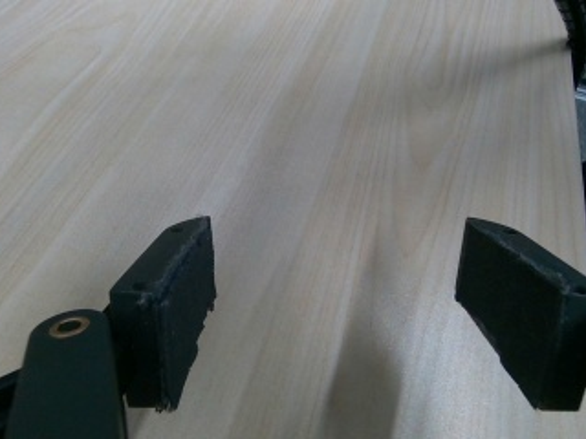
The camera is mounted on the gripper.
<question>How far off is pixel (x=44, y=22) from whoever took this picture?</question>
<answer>20.3 centimetres</answer>
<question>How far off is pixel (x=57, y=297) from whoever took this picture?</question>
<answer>13.1 centimetres</answer>
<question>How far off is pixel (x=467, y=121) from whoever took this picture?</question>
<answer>18.3 centimetres</answer>
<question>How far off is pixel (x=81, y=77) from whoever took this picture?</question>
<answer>18.4 centimetres</answer>
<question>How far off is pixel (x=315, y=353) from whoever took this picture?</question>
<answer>12.6 centimetres</answer>
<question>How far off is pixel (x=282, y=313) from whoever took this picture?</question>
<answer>13.2 centimetres</answer>
